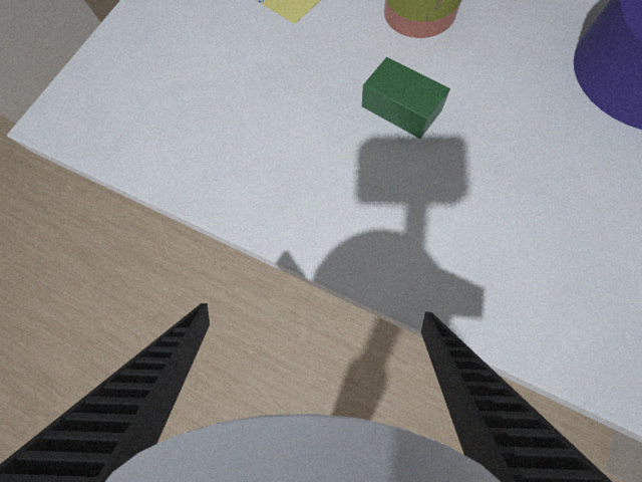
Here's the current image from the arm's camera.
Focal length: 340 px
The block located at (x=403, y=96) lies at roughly 0.235 meters from the camera.
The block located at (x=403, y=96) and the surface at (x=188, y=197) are 0.173 meters apart.
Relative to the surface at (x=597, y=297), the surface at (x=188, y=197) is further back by 0.044 meters.
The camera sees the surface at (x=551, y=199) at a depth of 0.229 meters.
